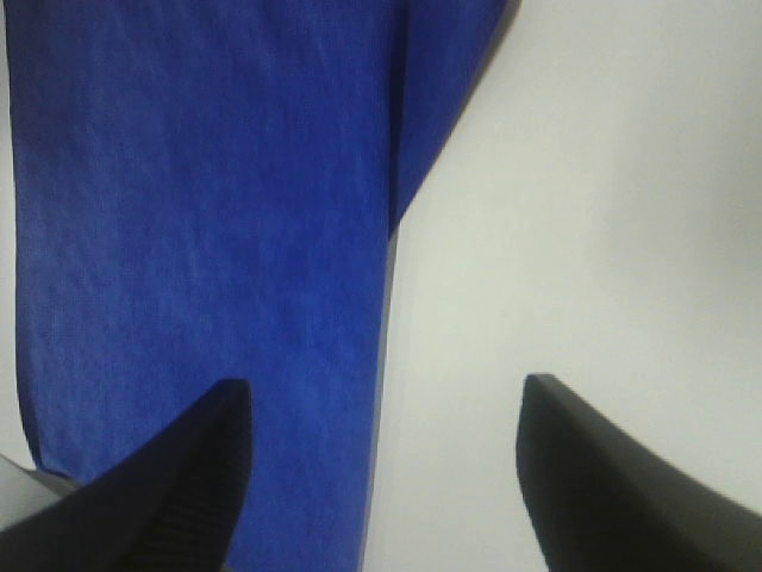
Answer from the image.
### Would the hand remain short of the royal-blue towel seen at [223, 157] following a 450 mm forward move along its axis?
Options: Yes | No
No

### Quick one: lateral offset from the jaws to the royal-blue towel seen at [223, 157]?
Options: right: 83 mm | left: 83 mm
left: 83 mm

### Compute the up-down displacement of the royal-blue towel seen at [223, 157] from the gripper's pointing axis in the end effector's frame. (Unit: millimeters)
up: 10 mm

